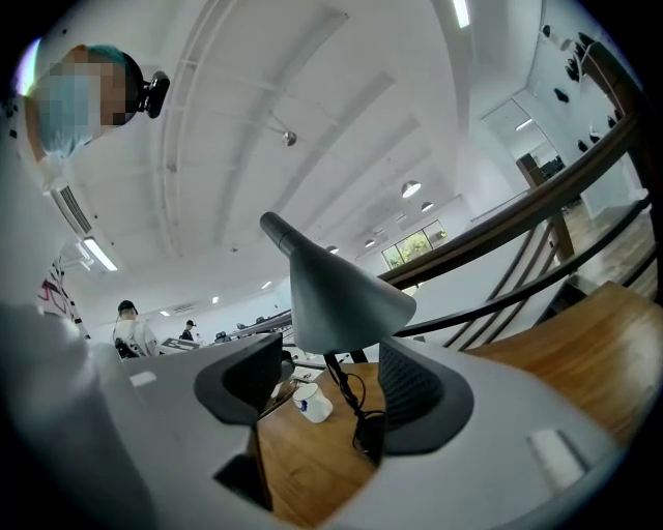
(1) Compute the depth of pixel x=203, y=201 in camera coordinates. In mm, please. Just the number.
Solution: 2646
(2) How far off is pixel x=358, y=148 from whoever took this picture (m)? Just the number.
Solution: 3.206
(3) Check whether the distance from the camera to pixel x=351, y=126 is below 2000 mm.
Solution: no
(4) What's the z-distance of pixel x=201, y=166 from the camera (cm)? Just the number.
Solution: 198.2
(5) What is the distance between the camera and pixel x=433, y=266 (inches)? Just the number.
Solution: 15.7
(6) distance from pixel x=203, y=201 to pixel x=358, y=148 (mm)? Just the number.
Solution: 3652
